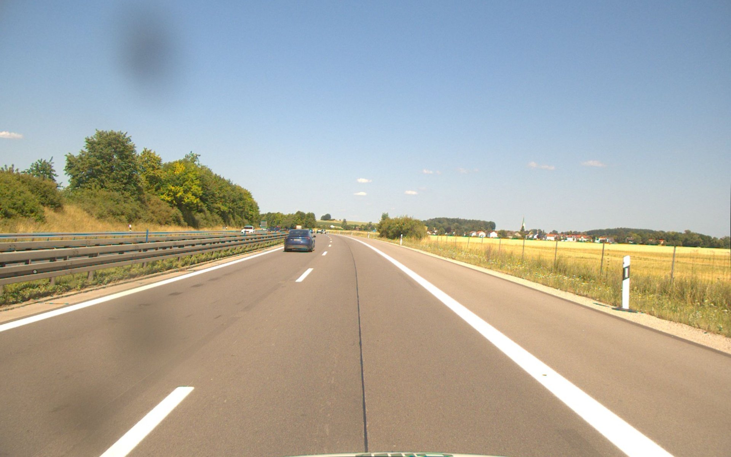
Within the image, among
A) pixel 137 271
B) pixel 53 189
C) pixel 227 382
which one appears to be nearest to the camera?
pixel 227 382

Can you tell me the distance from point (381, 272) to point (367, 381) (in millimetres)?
15275

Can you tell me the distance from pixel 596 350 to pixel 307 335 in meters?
3.90

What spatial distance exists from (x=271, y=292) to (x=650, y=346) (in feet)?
29.1

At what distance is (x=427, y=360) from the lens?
7.22m

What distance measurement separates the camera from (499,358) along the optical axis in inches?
288

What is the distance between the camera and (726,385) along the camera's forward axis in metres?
6.11

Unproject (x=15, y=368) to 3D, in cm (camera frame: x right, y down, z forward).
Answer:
(-392, 150, 676)

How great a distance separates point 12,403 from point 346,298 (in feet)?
27.7

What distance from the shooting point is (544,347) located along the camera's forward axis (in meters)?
8.04

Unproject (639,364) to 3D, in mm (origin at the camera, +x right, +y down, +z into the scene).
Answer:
(3083, 1532, 7065)

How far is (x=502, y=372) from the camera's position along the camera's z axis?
6.63 m

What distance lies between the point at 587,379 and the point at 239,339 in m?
4.61

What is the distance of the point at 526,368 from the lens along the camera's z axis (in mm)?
6793

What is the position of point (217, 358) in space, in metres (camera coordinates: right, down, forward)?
(-1.81, 1.50, 7.21)

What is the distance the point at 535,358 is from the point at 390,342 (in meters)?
1.93

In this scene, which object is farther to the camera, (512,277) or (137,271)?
(512,277)

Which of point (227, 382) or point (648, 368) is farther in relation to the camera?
point (648, 368)

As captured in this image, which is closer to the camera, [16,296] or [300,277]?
[16,296]

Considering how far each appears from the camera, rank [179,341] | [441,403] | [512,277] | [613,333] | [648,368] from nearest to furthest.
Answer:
[441,403], [648,368], [179,341], [613,333], [512,277]

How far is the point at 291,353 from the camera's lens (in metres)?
7.55

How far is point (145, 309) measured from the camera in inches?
451

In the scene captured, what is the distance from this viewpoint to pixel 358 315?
35.5 ft
